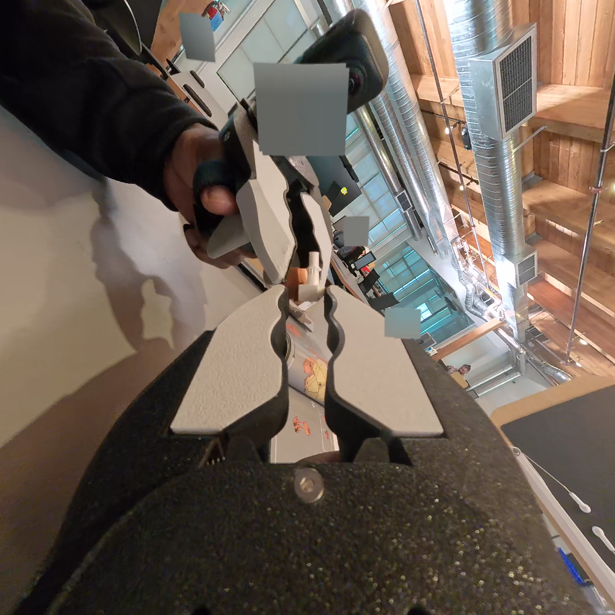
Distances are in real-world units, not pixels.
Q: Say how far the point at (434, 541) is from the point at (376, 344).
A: about 5.3 cm
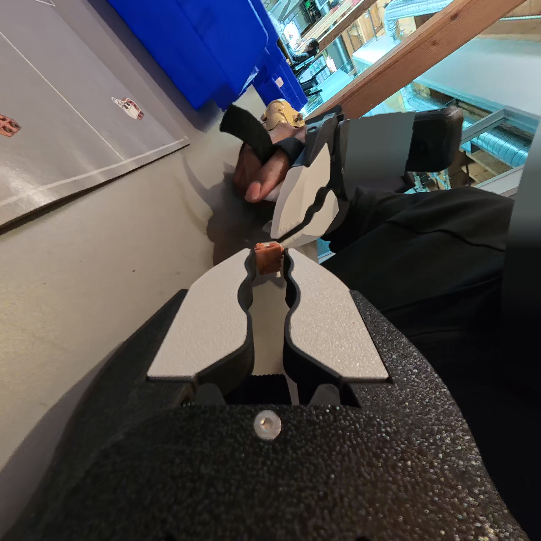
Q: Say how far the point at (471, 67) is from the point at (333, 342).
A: about 480.7 cm
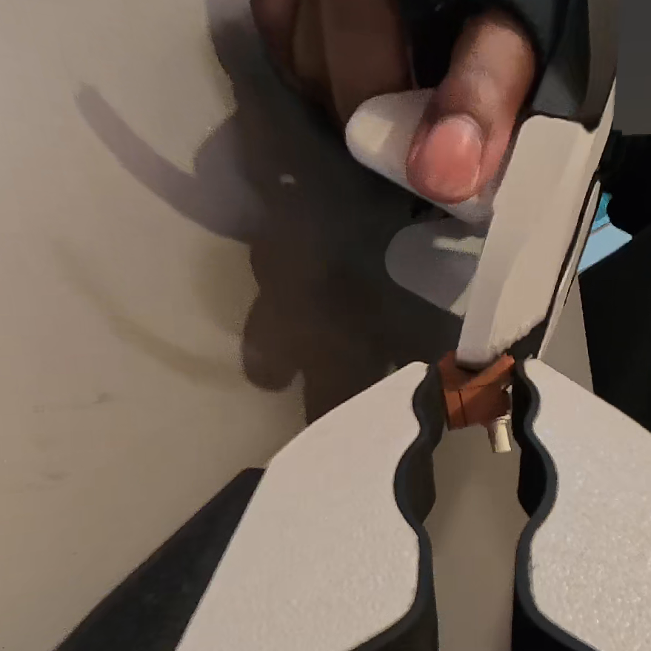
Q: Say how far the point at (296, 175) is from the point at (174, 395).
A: about 9.5 cm
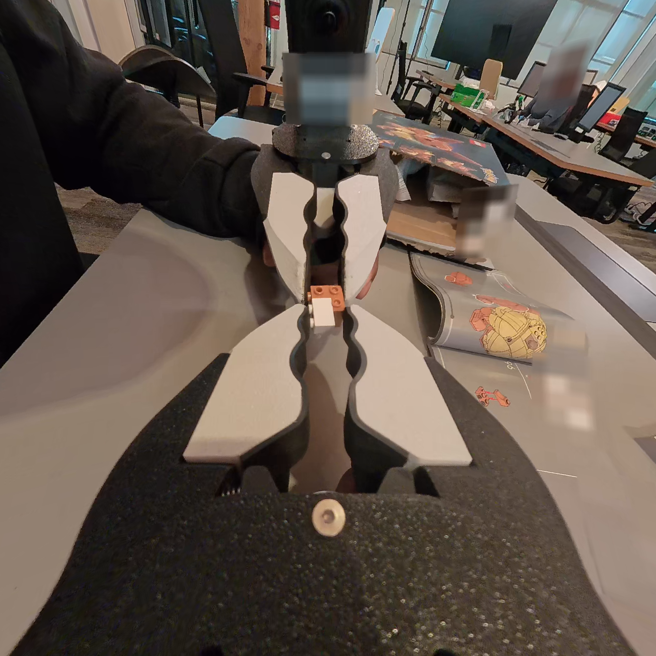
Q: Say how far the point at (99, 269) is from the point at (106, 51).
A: about 368.4 cm
